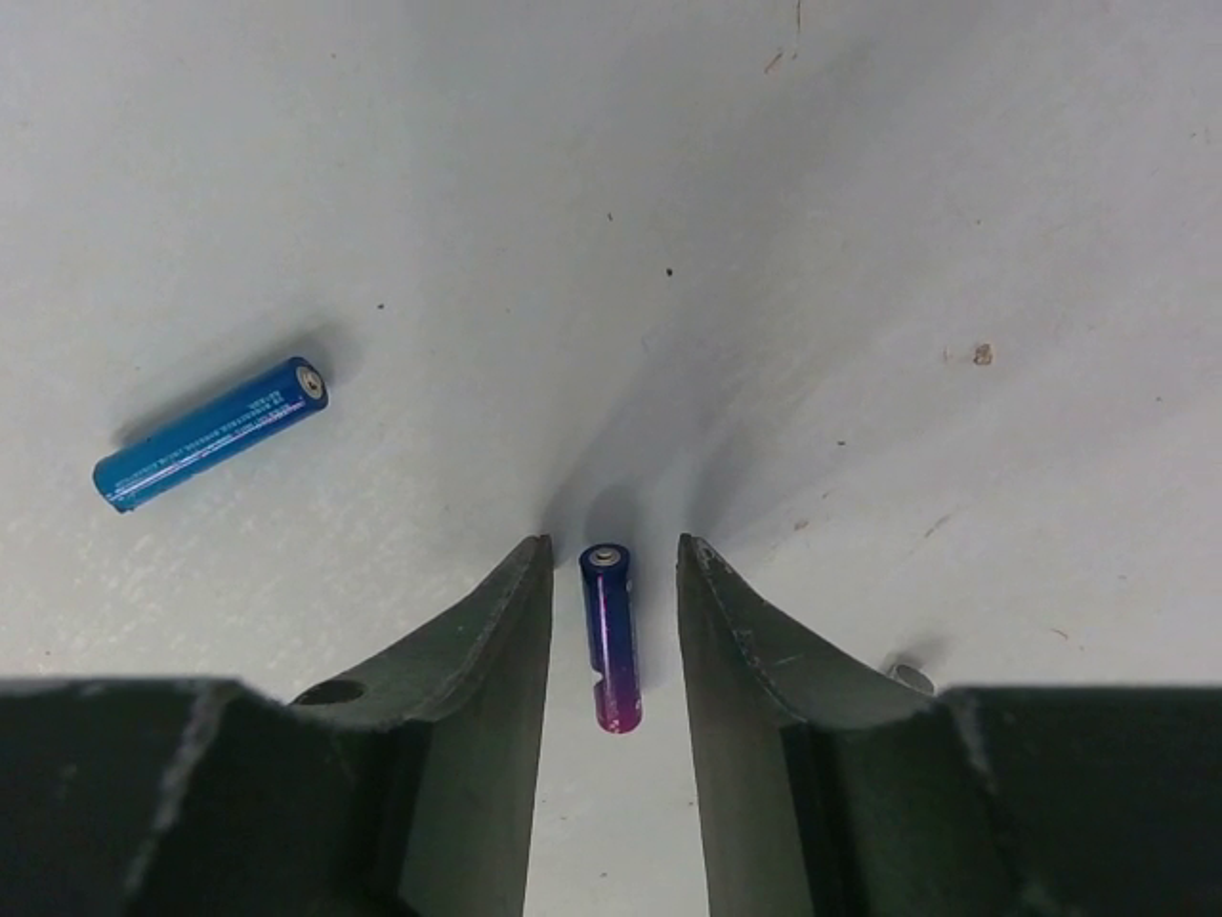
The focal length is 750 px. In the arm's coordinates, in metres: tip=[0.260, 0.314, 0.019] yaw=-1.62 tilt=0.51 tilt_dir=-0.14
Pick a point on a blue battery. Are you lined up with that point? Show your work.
Blue battery: at (281, 396)
Where the gripper would land: (612, 538)
Offset right in the picture ≈ -0.058 m
Offset up in the picture ≈ 0.034 m
Picture right, in the arm's axes = (cos(yaw), sin(yaw)) = (cos(-1.62), sin(-1.62)) = (-0.049, -0.999)
Picture up, in the arm's axes = (-sin(yaw), cos(yaw)) = (0.999, -0.049)
Move = offset right * picture right + offset up * picture up = -0.058 * (-0.049, -0.999) + 0.034 * (0.999, -0.049) = (0.037, 0.056) m
Goal = tip + move = (0.260, 0.314) + (0.037, 0.056) = (0.297, 0.370) m
Length of the move = sqrt(0.037^2 + 0.056^2) = 0.067 m
Lined up (within 0.02 m)? 0.067 >= 0.02, so no
